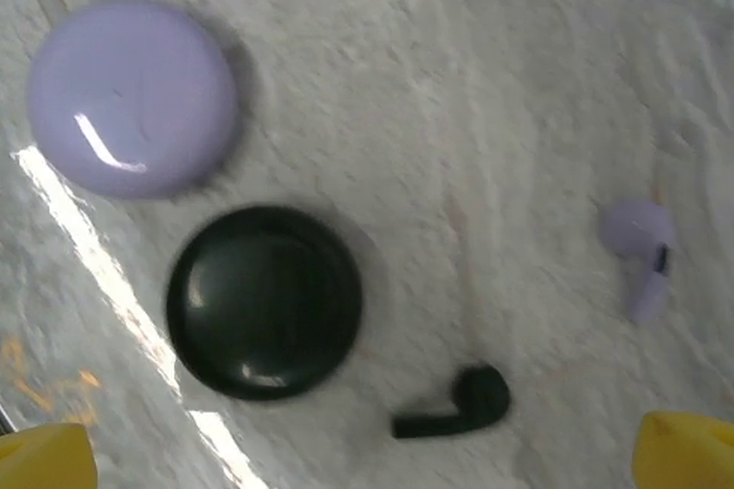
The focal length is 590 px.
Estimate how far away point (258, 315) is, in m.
0.137
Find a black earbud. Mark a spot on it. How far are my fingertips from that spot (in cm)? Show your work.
Where the fingertips would meet: at (364, 445), depth ≈ 9.4 cm
Black earbud: at (481, 392), depth ≈ 15.0 cm
Forward = object depth - fingertip depth = 15.0 - 9.4 = 5.6 cm
Right of the fingertips ≈ 3.0 cm
Down from the fingertips ≈ 0.8 cm
Distance = √(forward² + right² + down²) = √(5.6² + 3.0² + 0.8²) = 6.4 cm
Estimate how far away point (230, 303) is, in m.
0.137
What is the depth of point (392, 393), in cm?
16.0
